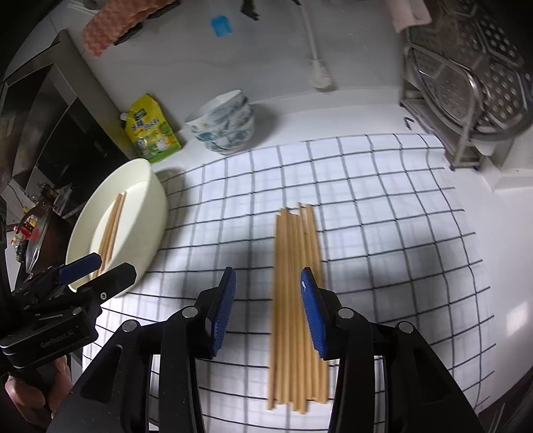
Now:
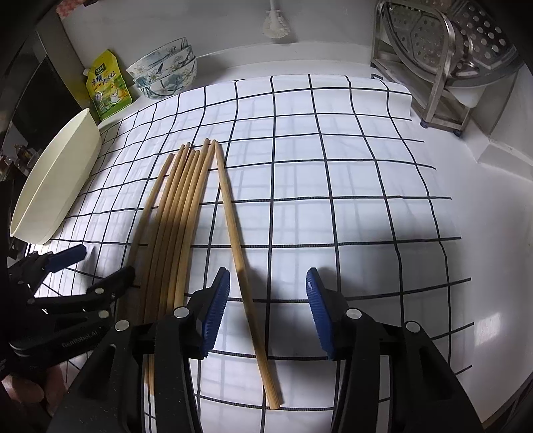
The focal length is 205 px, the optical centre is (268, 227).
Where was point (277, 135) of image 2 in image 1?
[356, 198]
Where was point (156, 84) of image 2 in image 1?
[223, 139]
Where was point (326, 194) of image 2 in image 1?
[401, 246]
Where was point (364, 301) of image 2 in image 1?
[429, 312]
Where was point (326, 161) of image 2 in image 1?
[396, 219]
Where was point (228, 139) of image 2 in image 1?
[317, 202]
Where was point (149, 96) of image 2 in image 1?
[213, 149]
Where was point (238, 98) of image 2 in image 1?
[313, 160]
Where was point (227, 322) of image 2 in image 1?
hidden
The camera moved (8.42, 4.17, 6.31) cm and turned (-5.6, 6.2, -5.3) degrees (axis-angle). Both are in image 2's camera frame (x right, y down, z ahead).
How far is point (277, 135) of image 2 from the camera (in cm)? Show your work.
In image 1: (356, 198)
Lens distortion: too large to triangulate
Depth by eye ≈ 19.5 cm
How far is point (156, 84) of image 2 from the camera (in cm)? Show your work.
In image 1: (223, 139)
Lens distortion: too large to triangulate
Depth by eye ≈ 22.8 cm
